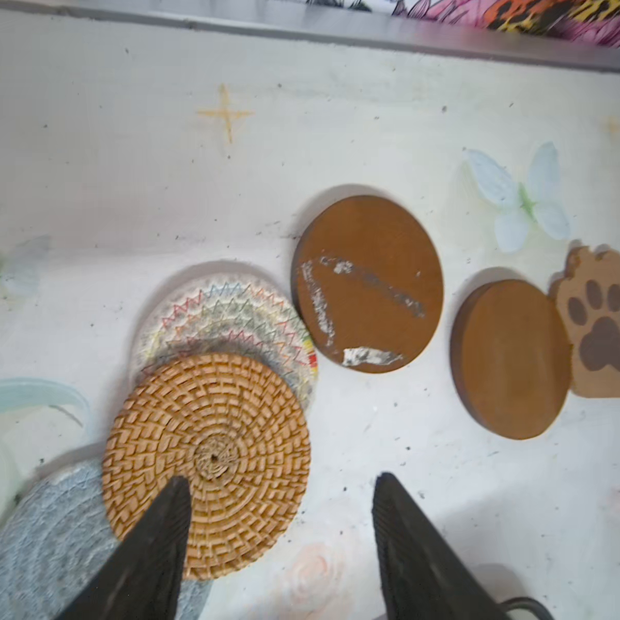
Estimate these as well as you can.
Which way is the blue-grey woven coaster near (53, 545), left or right of the gripper jaws?

left

Which way is the rattan coaster near (212, 424), left or right of the gripper jaws?

left

Which way is the brown disc near (367, 267), left or right of the gripper jaws?

right

In gripper-forward terms, how far away is the rattan coaster near (212, 424) from the tips (centimetres)?

7.7 centimeters

